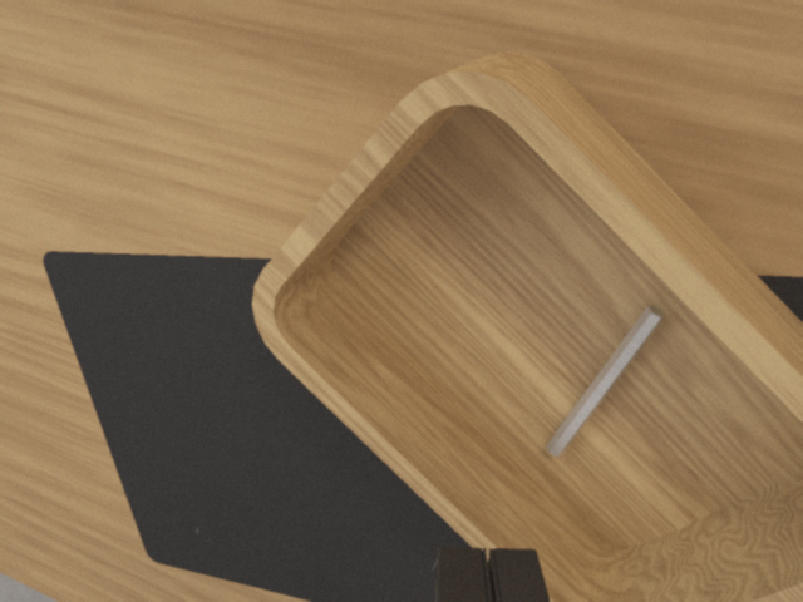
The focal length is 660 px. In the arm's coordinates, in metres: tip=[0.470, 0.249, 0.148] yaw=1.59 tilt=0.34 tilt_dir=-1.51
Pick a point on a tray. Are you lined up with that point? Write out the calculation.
Tray: pixel (527, 325)
Spot straight below the gripper: (568, 313)
Error right in the image ≈ -0.013 m
Error up in the image ≈ -0.008 m
Image right, in the arm's axes = (cos(yaw), sin(yaw)) = (cos(1.59), sin(1.59)) = (-0.019, 1.000)
Image up, in the arm's axes = (-sin(yaw), cos(yaw)) = (-1.000, -0.019)
Move = error right × image right + error up × image up = -0.013 × (-0.019, 1.000) + (-0.008) × (-1.000, -0.019) = (0.008, -0.013) m
Goal = tip + move = (0.470, 0.249) + (0.008, -0.013) = (0.478, 0.236) m
Length of the move = √(0.008² + (-0.013)²) = 0.015 m
Lined up (within 0.02 m)? 0.015 < 0.02, so yes
